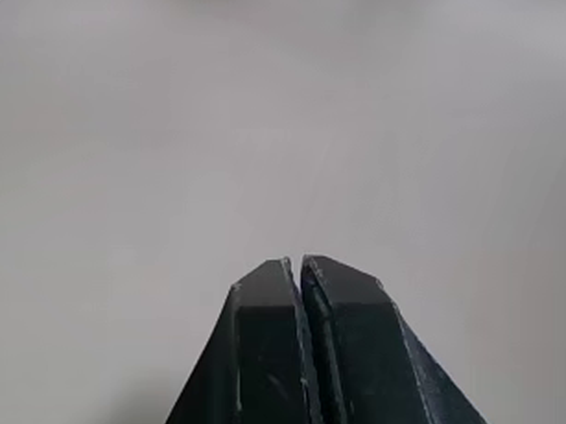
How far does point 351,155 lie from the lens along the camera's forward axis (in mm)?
178

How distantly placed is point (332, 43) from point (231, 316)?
15.3cm

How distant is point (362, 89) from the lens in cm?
20.0

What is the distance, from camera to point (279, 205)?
0.162m

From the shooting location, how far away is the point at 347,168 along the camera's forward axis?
174 millimetres

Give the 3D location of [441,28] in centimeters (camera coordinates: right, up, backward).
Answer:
(4.9, 5.7, -22.9)

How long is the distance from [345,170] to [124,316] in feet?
0.216

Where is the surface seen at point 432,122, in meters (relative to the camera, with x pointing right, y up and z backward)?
(0.039, 0.023, -0.192)

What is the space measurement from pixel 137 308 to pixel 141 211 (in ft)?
0.090

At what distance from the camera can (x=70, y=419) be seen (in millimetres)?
119

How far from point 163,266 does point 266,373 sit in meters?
0.080

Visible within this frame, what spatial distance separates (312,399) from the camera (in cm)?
6.9

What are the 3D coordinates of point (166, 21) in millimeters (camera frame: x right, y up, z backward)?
(-36, 58, -219)

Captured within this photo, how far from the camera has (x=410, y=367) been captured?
72 millimetres

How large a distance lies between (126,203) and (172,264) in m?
0.021

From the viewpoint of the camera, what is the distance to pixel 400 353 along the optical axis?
73mm

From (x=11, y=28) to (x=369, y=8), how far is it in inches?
4.38

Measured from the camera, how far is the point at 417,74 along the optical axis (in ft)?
0.683
